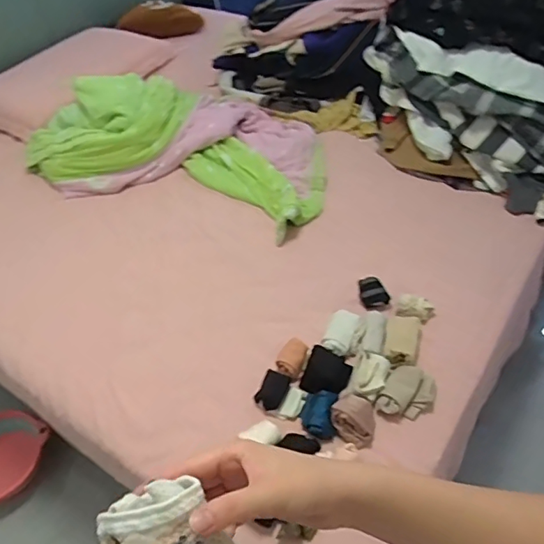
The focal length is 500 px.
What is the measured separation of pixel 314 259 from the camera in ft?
4.19

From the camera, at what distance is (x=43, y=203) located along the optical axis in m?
1.50

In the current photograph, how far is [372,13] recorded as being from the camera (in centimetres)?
167.6

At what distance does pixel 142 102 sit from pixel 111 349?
0.78 metres

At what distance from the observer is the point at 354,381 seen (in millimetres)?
957

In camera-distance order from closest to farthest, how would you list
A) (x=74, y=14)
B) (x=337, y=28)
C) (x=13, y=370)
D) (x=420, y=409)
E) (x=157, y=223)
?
(x=420, y=409) → (x=13, y=370) → (x=157, y=223) → (x=337, y=28) → (x=74, y=14)

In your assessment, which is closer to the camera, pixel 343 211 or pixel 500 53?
pixel 500 53

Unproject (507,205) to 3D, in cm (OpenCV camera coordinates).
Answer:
(62.2, -17.6, 133.3)

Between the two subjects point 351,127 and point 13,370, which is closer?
point 13,370

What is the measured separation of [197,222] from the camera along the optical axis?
4.328 feet

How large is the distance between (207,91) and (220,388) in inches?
47.36

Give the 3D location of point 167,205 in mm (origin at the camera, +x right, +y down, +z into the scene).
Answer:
(-283, -181, 1370)

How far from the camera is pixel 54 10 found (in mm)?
2009

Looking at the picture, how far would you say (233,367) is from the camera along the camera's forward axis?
1029mm

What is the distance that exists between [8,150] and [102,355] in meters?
1.01

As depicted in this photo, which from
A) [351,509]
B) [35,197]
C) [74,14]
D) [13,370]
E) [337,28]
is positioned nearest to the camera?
[351,509]

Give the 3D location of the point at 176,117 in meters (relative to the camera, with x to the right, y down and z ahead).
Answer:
(-0.291, -0.473, 1.544)

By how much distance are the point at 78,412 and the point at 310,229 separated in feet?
2.33

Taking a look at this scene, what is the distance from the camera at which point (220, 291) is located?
3.746 ft

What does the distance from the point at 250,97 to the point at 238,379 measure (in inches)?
41.45

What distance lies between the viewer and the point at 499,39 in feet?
3.94

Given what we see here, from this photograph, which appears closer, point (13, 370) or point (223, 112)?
point (13, 370)

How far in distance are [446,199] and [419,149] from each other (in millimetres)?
161
